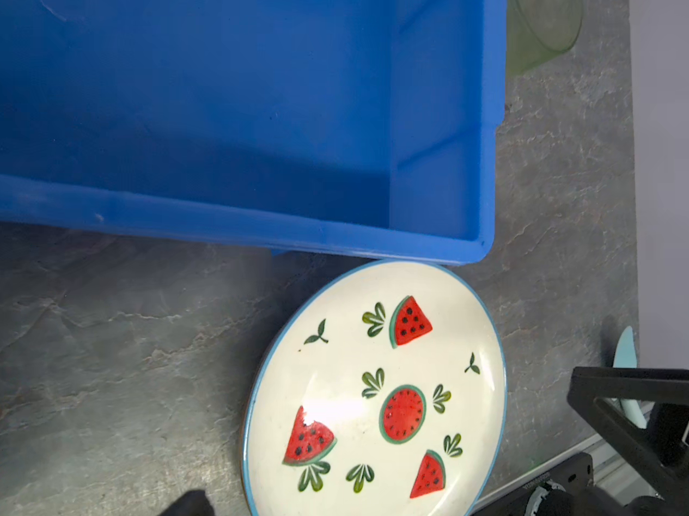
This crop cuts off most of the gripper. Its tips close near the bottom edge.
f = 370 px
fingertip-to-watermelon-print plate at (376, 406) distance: 16 cm.
